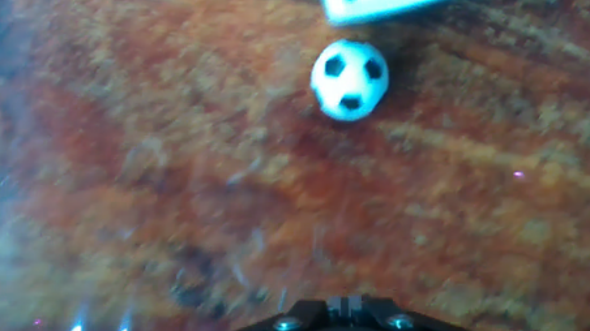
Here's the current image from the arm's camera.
For the soccer ball, the width is 0.035 metres.
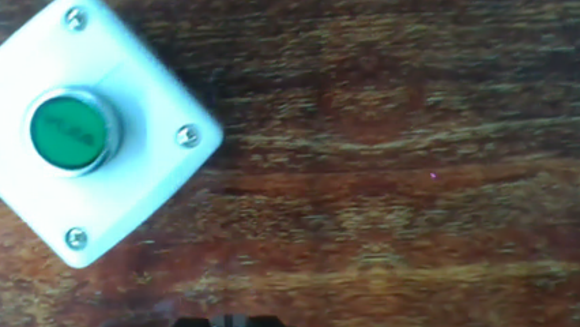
For the green button, the width is 0.024 metres.
